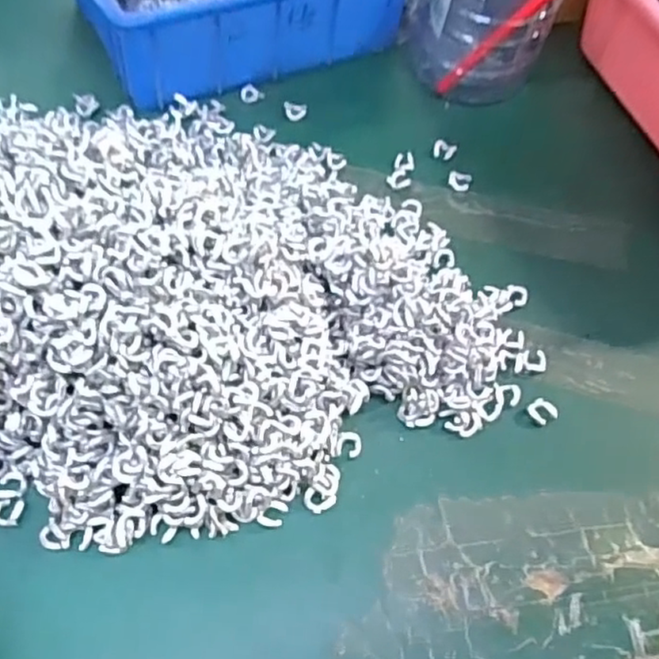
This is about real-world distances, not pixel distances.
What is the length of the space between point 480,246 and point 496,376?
0.105 m

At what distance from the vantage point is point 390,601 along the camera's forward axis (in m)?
0.304

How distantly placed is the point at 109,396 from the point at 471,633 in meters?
0.219

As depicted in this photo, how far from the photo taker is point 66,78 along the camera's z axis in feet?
1.756

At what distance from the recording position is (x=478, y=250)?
1.492ft

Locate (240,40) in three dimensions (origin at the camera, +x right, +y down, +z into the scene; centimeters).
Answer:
(-6.8, -19.9, 49.9)

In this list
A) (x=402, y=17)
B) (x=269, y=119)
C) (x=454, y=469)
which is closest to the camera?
(x=454, y=469)

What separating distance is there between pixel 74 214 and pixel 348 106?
0.266m

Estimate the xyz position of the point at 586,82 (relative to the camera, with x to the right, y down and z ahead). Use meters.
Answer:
(0.198, -0.184, 0.570)

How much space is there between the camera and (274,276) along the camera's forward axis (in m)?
0.358

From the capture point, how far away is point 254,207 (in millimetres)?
400

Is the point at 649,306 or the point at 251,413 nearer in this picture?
the point at 251,413

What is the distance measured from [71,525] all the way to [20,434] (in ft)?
0.195

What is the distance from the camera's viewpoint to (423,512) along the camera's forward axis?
0.337m

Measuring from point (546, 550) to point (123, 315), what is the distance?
0.254 metres

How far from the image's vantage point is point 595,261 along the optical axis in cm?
46.0

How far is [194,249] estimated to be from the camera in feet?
1.159

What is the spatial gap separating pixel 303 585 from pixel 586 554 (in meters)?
0.154

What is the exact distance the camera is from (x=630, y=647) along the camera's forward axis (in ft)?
1.011

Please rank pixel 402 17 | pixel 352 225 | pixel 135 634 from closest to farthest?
1. pixel 135 634
2. pixel 352 225
3. pixel 402 17

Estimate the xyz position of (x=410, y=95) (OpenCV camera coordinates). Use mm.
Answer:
(59, -172, 543)

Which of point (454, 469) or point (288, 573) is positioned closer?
point (288, 573)
